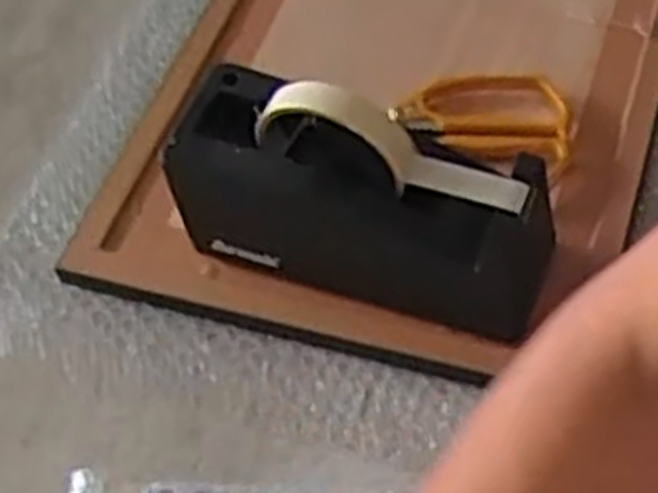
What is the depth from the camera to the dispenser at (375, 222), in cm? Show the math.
Edges: (171, 135), (551, 262)
Actual size parallel to the image plane ≈ 22.0 cm
Size in pixels = √((551 - 171)² + (262 - 135)²) = 401 px
Focal length ≈ 1120 px
Depth = focal length × actual size / size in pixels = 1120 × 22.0 / 401 = 61.4 cm
